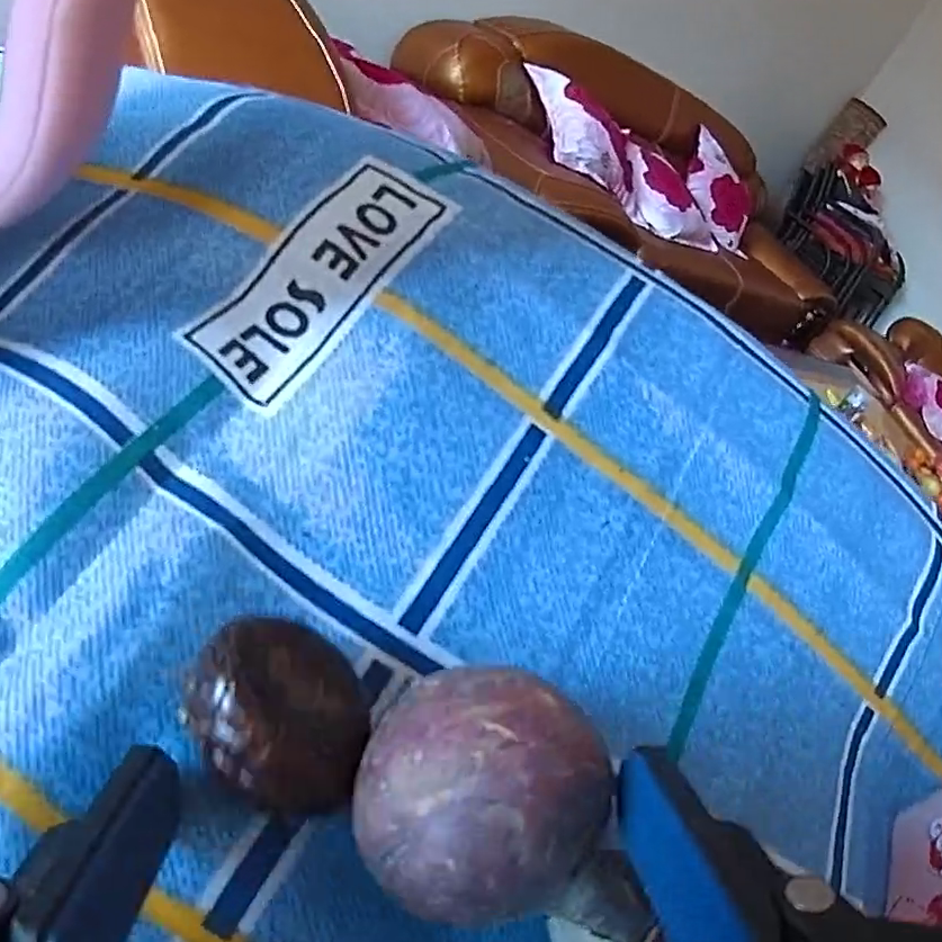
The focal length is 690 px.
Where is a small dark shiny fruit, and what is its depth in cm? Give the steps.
Position in the image: (276, 701)
Edge pixels: (251, 802), (300, 625)
Size in the image = √((300 − 251)² + (802 − 625)²) = 184 px
Real size ≈ 3.3 cm
Distance from the camera = focal length × real size / size in the image = 690 × 3.3 / 184 = 12.4 cm
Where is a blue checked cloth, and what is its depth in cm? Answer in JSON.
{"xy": [401, 509], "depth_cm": 17.3}
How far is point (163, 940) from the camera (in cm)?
10.2
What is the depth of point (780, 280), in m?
2.516
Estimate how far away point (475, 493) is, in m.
0.179
